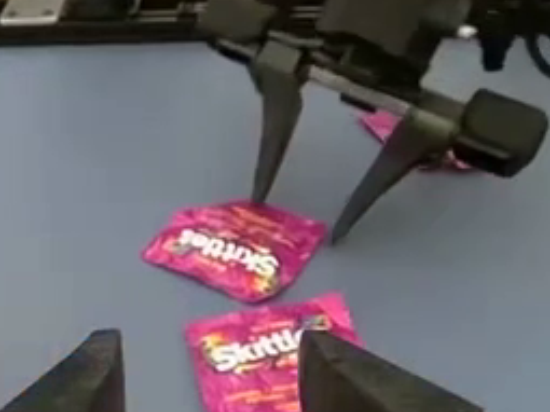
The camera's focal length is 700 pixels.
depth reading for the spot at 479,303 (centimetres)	37.1
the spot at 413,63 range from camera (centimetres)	34.9
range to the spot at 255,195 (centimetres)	39.9
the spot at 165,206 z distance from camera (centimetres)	41.8
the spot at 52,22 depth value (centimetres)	56.5
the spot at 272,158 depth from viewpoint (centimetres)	39.5
